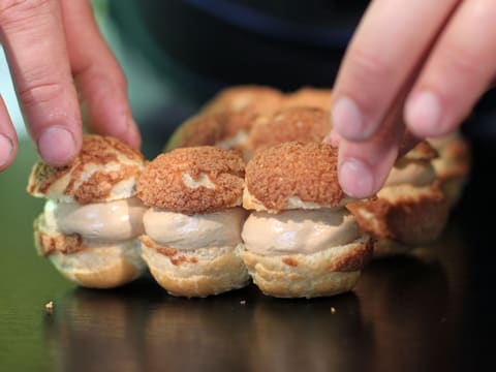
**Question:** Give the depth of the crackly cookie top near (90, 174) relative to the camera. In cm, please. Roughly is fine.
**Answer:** 49 centimeters.

